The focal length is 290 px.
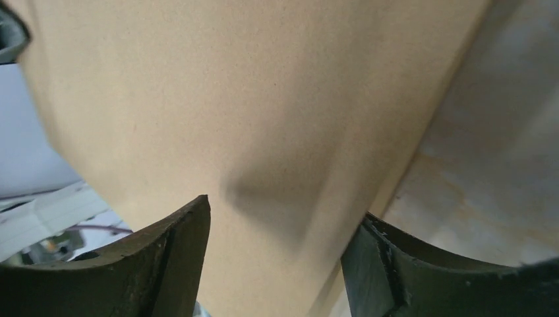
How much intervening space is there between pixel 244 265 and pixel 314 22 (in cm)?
14.3

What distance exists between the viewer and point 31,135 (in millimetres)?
645

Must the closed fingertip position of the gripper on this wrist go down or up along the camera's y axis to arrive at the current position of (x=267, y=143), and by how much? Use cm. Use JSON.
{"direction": "up", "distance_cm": 2.9}

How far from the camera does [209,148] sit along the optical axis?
0.167 metres

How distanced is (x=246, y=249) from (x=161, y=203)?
3.84 inches

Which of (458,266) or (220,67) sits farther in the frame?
(220,67)

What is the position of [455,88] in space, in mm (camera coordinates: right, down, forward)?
(75, -31, 120)

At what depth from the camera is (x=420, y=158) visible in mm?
140

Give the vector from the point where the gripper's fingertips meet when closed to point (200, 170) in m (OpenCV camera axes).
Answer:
(-0.046, -0.014, 0.030)

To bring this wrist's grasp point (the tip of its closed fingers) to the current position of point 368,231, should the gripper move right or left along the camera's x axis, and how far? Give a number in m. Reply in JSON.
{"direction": "right", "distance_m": 0.034}

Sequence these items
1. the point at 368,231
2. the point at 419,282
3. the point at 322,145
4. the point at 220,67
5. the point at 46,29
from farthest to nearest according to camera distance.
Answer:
1. the point at 46,29
2. the point at 220,67
3. the point at 322,145
4. the point at 368,231
5. the point at 419,282

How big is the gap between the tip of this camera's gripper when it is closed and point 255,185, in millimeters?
12

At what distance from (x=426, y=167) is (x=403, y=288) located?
85 mm

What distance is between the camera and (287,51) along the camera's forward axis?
118 millimetres

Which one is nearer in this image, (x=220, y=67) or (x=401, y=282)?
(x=401, y=282)

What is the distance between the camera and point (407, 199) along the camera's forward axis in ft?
0.497

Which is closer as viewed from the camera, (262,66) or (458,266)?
(458,266)

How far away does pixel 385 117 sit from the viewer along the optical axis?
4.04 inches

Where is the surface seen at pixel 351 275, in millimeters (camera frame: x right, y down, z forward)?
(29, 47, 116)

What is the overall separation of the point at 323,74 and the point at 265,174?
0.058 metres

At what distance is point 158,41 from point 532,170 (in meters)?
0.189

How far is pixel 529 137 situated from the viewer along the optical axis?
0.101 metres

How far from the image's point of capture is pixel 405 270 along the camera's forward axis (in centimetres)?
6.8

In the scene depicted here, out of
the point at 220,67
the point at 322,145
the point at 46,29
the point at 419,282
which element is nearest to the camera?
the point at 419,282

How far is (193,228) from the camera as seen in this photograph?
0.116 meters

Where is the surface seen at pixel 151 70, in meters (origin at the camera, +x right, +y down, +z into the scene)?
(-0.081, -0.057, 0.179)

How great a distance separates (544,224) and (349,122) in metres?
0.079
